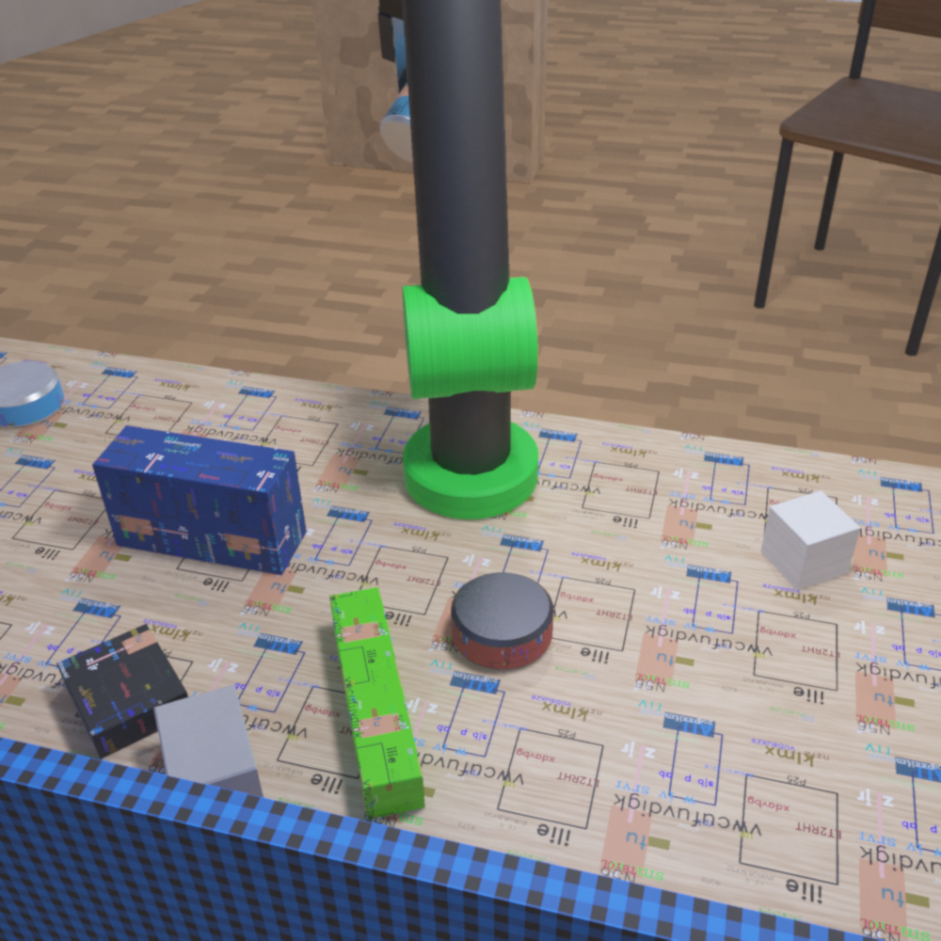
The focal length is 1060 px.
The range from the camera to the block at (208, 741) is 0.759 m.
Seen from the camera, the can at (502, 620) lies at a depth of 0.859 m.
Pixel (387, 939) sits 0.463 m from the camera.
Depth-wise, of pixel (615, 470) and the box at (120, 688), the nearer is the box at (120, 688).
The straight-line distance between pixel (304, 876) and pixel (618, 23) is 4.618 m.
